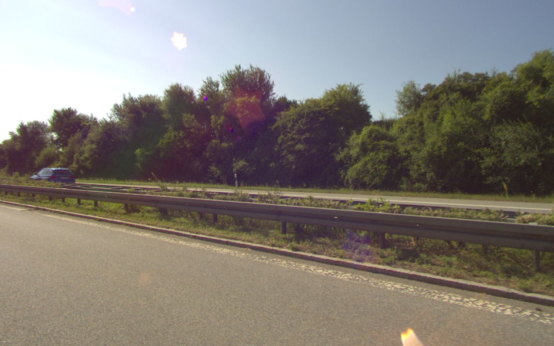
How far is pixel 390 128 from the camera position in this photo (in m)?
26.1

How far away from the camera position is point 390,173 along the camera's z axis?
21.9 meters

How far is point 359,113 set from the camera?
28.7m

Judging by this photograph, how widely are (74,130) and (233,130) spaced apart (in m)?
39.7

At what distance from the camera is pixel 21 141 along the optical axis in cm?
7064

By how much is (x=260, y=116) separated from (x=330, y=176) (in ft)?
30.9

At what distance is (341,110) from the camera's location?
92.9ft

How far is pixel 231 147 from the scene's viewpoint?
1227 inches

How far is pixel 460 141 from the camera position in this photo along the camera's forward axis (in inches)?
759

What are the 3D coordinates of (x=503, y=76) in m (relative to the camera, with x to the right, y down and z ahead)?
(13.19, -5.52, 22.17)

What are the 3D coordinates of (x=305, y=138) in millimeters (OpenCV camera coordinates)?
(2072, -2507, 27272)

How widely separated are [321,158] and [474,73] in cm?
1063

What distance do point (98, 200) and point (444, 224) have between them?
32.5ft

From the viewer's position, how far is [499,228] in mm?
4813

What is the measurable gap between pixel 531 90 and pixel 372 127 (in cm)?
828

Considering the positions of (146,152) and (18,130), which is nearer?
(146,152)

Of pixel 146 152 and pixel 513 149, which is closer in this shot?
pixel 513 149

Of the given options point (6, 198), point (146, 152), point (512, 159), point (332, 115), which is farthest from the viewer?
point (146, 152)

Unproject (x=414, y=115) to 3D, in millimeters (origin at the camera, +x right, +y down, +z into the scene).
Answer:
(8534, -3513, 23471)

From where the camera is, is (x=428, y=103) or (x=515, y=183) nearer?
(x=515, y=183)

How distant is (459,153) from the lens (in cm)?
1900

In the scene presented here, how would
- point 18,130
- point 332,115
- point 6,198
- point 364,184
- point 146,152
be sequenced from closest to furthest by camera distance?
point 6,198 < point 364,184 < point 332,115 < point 146,152 < point 18,130

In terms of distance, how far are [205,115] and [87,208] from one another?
27.0 metres
